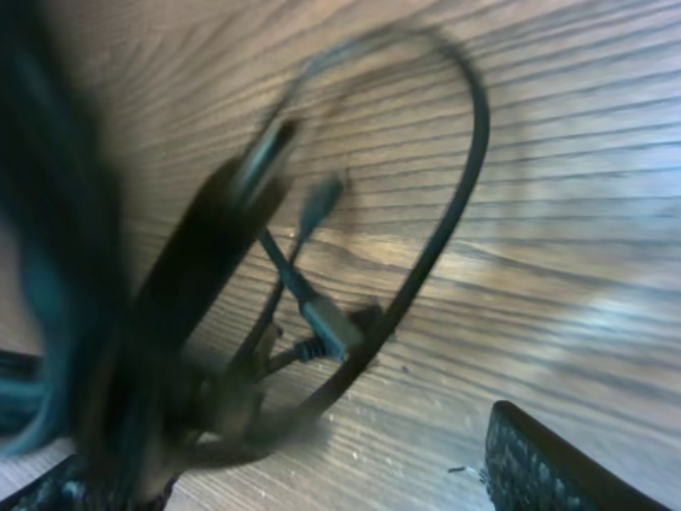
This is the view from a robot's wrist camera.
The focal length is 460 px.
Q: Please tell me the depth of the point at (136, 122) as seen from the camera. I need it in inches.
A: 12.3 in
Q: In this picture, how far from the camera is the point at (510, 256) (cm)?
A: 16.7 cm
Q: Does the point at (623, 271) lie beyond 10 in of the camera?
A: nope
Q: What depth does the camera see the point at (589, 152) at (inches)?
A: 6.1 in
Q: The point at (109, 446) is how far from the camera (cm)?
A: 6.9 cm
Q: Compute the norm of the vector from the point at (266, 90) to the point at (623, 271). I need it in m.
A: 0.186 m
